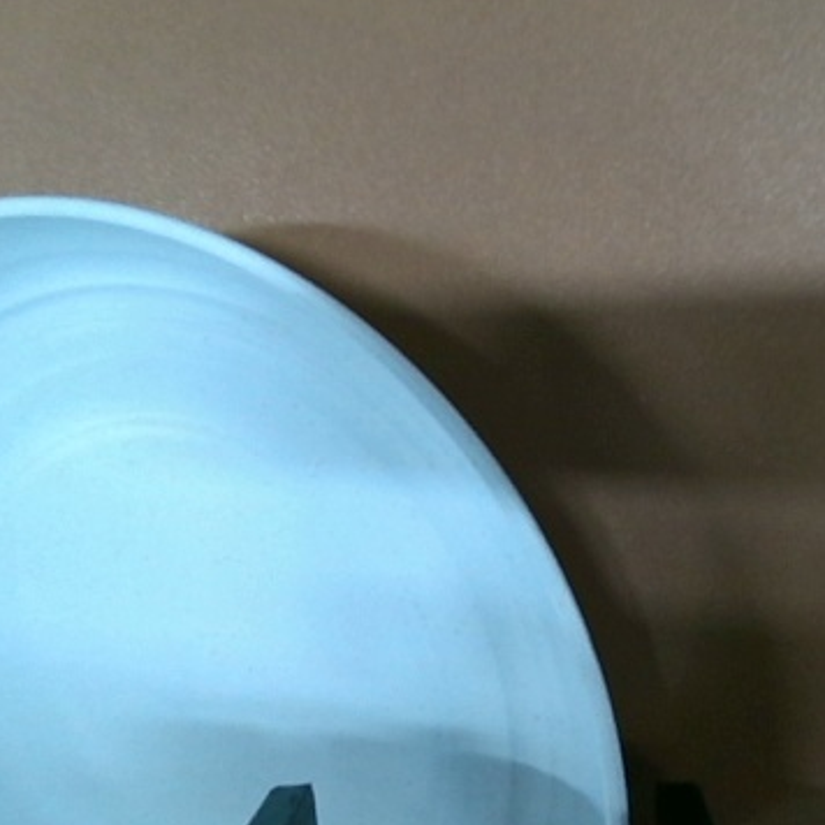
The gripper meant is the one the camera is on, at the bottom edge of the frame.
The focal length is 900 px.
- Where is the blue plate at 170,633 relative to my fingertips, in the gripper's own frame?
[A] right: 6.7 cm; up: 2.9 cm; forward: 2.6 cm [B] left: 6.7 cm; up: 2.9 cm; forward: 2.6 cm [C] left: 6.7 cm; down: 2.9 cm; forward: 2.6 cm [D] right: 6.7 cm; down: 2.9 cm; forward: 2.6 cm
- B
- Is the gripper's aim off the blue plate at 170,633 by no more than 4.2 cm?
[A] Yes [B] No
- B
